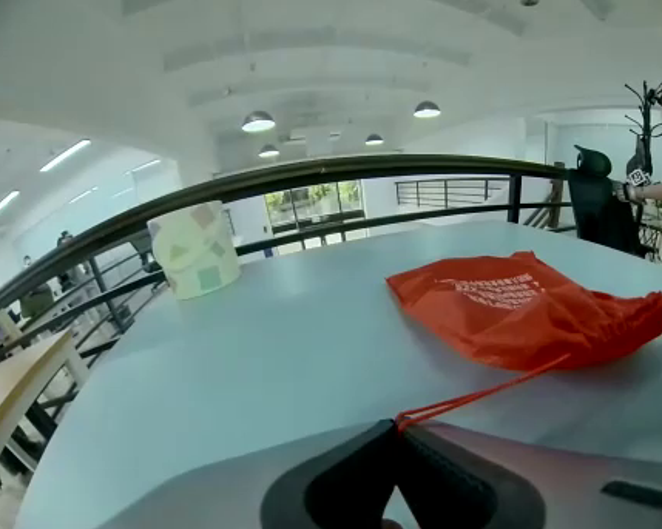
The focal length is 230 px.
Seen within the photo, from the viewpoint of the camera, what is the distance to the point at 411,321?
254 mm

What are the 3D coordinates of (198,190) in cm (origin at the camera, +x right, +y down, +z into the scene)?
(-40.6, -23.0, 69.9)

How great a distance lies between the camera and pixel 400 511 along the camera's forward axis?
8.5cm

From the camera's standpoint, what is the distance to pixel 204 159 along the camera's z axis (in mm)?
5333

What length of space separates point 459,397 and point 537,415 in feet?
0.20

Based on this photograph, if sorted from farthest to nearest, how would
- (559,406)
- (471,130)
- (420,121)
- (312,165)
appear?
(420,121) → (471,130) → (312,165) → (559,406)

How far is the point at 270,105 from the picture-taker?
4.88m

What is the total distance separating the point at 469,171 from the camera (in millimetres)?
860

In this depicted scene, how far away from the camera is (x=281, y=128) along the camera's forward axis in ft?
18.26

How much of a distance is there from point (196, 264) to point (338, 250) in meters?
0.34

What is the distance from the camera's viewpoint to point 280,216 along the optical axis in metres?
6.48

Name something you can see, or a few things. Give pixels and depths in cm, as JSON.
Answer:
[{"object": "drawstring", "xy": [485, 389], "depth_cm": 13.7}]

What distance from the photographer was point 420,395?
0.15 meters

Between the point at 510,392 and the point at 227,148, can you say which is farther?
the point at 227,148

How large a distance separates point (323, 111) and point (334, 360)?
20.767 feet

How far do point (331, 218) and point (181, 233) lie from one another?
6.18 metres

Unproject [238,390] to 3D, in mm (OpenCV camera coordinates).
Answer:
(-94, 116, 204)

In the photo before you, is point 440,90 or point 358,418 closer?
point 358,418
